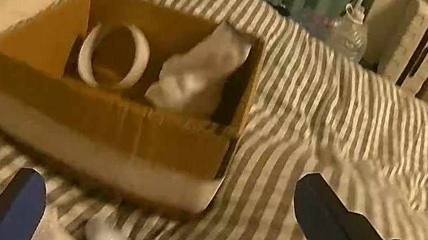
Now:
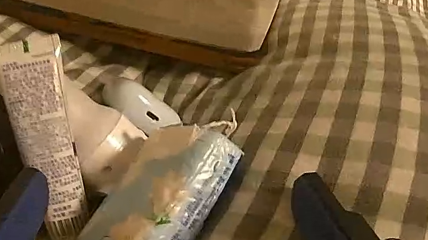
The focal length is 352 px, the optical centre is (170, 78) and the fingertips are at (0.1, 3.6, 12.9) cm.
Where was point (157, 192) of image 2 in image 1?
out of view
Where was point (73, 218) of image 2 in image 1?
out of view
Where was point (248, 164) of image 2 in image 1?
out of view
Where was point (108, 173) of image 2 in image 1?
out of view
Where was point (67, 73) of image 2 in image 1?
[59, 209]
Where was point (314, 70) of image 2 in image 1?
out of view
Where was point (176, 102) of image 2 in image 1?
[139, 238]
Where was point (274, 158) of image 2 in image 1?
out of view
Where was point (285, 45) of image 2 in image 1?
[225, 208]
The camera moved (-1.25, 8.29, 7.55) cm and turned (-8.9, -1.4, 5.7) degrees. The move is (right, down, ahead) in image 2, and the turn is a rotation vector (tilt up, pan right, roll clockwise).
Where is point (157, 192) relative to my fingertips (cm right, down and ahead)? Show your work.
Same point in image 1: out of view, so can't triangulate
Estimated depth: about 12.7 cm
Right of the camera = (x - centre x) * depth / focal length = (157 - 170) * 12.7 / 352 = -0.5 cm
Down from the camera = (y - centre y) * depth / focal length = (192 - 78) * 12.7 / 352 = 4.1 cm
From the fingertips = (right, down, depth) - fingertips = (-0.5, 4.1, 12.7) - (0.1, 3.6, 12.9) = (-0.6, 0.5, -0.2) cm
If I closed now, would that point be between the fingertips? yes
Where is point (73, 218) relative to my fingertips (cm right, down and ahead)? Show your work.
Same point in image 1: out of view, so can't triangulate
Estimated depth: about 15.4 cm
Right of the camera: about -4.6 cm
Down from the camera: about 6.6 cm
From the fingertips = (right, down, depth) - fingertips = (-4.6, 6.6, 15.4) - (0.1, 3.6, 12.9) = (-4.7, 3.0, 2.5) cm
If I closed now, would that point be between the fingertips? no
